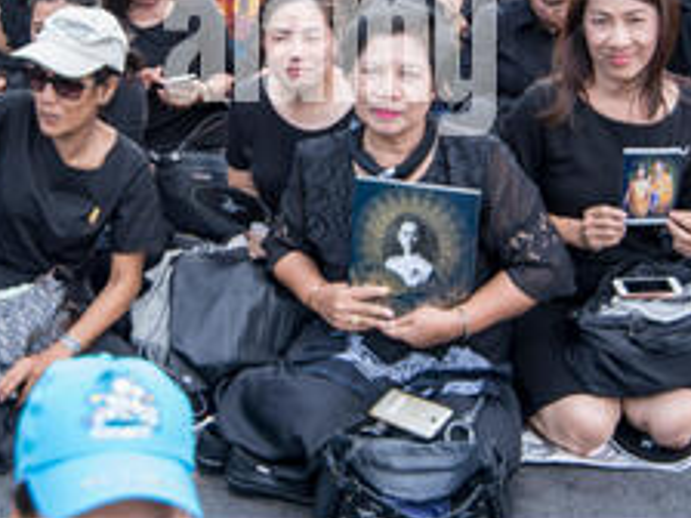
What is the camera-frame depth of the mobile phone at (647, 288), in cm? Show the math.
Edges: (613, 288), (682, 288)
True span across the line of sight ~ 20.1 cm
Span in pixels = 682 - 613 = 69 px
Focal length ~ 1220 px
Distance from the camera = focal length * true span / span in pixels = 1220 * 20.1 / 69 = 355.4 cm
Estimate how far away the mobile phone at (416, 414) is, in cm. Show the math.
Edges: (375, 402), (445, 428)
True span across the line of sight ~ 20.0 cm
Span in pixels = sqrt((445 - 375)**2 + (428 - 402)**2) = 75 px
Distance from the camera = focal length * true span / span in pixels = 1220 * 20.0 / 75 = 325.3 cm
